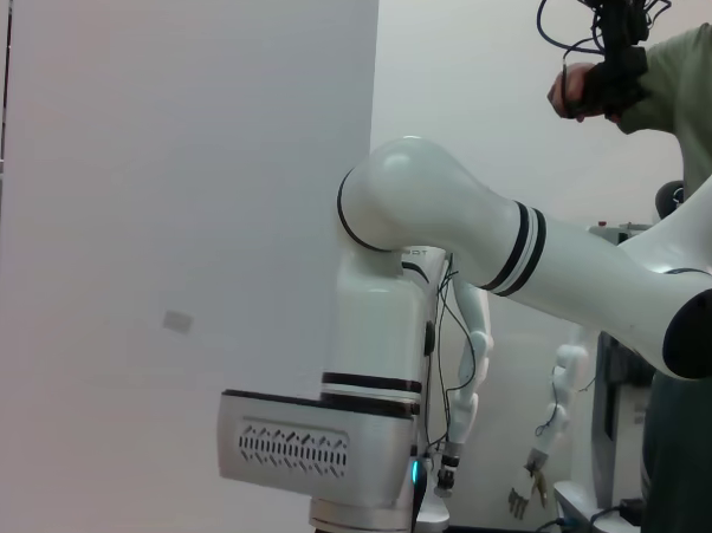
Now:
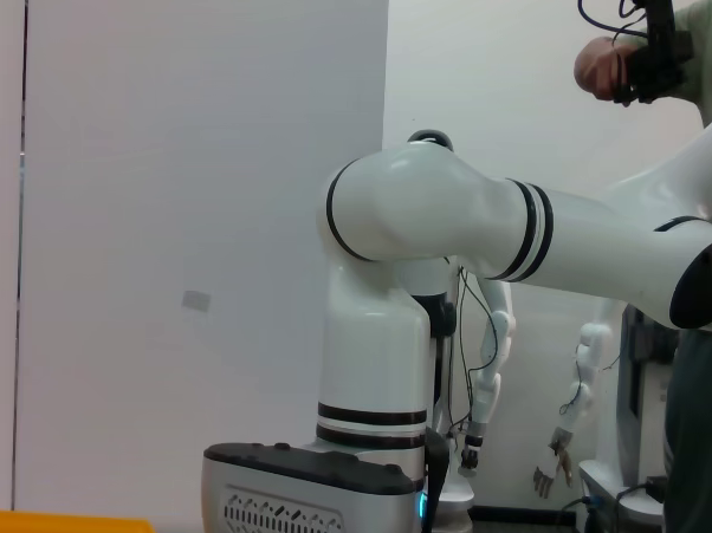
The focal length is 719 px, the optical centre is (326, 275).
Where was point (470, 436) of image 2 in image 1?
[446, 456]
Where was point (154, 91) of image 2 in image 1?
[139, 102]
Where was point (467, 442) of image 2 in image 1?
[444, 462]
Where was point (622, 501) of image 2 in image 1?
[596, 523]
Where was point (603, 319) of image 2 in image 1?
[579, 341]
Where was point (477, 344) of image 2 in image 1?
[455, 364]
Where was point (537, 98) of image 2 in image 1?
[517, 121]
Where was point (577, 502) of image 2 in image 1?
[552, 524]
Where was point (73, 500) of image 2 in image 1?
[44, 518]
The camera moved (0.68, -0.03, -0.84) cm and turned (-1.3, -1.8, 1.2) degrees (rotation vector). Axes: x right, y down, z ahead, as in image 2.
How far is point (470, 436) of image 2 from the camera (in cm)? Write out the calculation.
Same point in image 1: (446, 456)
Lens distortion: small
Corrected for the turn = (446, 456) rotated by (1.3, 1.8, -1.2) degrees = (472, 437)
Disparity in x = 472 − 470 = 2 px, too small to triangulate
Estimated depth ≈ 252.0 cm
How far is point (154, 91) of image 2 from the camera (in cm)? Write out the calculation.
Same point in image 1: (139, 102)
Lens distortion: small
Corrected for the turn = (139, 102) rotated by (1.3, 1.8, -1.2) degrees = (158, 90)
Disparity in x = 158 − 154 = 4 px, too small to triangulate
Estimated depth ≈ 81.1 cm
